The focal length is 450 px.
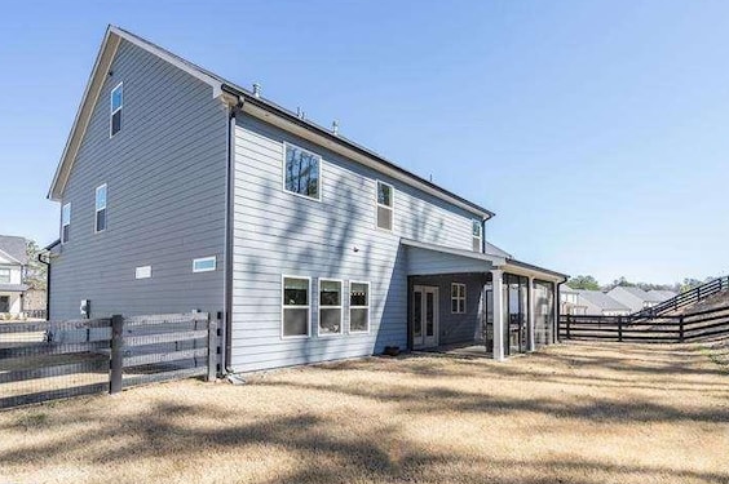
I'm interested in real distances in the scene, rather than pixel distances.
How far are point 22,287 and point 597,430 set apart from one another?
4731 cm

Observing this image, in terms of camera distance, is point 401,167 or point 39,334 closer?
point 401,167

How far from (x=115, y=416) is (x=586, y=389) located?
8.22 m

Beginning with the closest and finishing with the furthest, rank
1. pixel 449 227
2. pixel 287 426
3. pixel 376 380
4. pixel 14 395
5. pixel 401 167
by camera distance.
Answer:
pixel 287 426
pixel 14 395
pixel 376 380
pixel 401 167
pixel 449 227

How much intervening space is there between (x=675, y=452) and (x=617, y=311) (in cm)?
7858

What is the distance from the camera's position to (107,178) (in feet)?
45.3

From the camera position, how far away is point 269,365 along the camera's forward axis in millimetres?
9930

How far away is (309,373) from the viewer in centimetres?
985

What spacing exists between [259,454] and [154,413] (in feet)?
8.09

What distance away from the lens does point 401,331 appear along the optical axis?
14.4m

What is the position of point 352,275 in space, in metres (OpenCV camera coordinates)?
(-0.34, 0.93, 12.41)

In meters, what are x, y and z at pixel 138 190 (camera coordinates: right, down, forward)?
(-6.16, -1.42, 12.24)

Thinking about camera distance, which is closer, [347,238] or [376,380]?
[376,380]

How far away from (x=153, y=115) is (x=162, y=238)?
3348 millimetres

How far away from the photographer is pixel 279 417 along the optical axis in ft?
20.8

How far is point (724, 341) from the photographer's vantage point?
16982mm

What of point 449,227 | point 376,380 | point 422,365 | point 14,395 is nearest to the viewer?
point 14,395

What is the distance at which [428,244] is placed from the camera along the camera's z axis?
13925 mm

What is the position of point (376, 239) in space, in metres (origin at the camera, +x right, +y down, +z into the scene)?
(0.38, -0.08, 13.47)

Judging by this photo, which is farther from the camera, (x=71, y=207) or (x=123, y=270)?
(x=71, y=207)

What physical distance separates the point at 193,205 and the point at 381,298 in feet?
19.9

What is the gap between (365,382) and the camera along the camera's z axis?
8937mm

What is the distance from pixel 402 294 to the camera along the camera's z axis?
14479 millimetres
